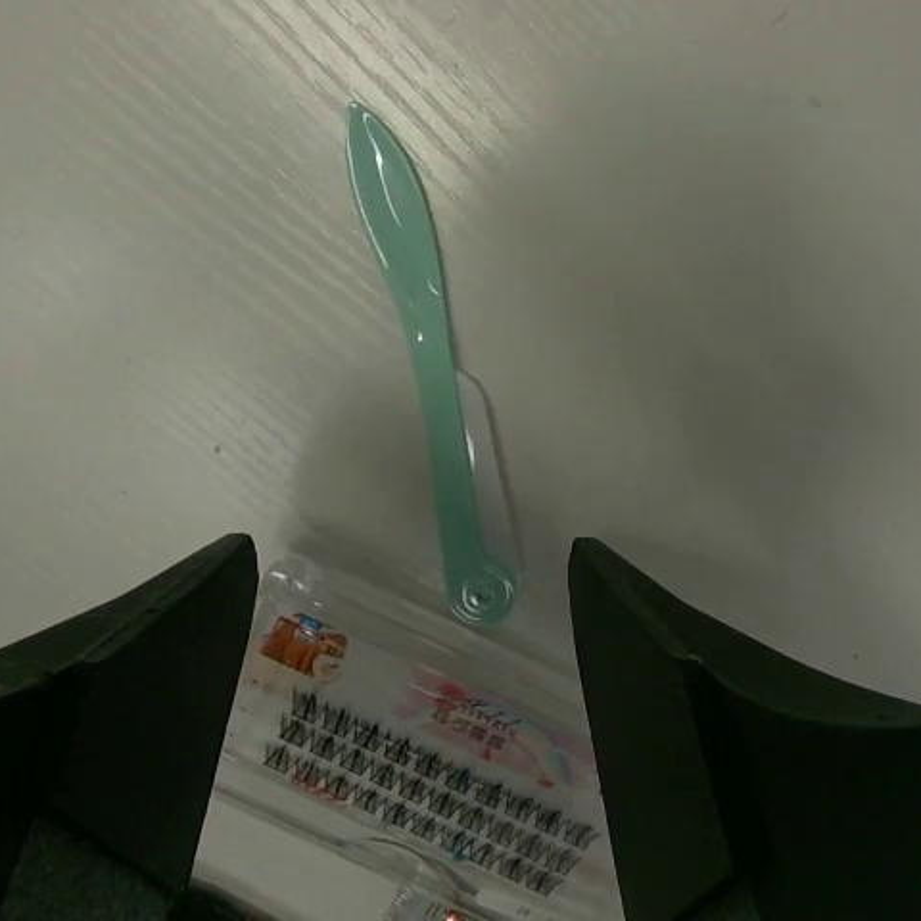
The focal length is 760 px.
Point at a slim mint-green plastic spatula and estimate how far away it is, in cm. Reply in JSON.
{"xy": [480, 576], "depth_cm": 16.1}
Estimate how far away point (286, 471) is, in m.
0.159
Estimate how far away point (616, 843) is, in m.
0.109
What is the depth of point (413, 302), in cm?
14.3
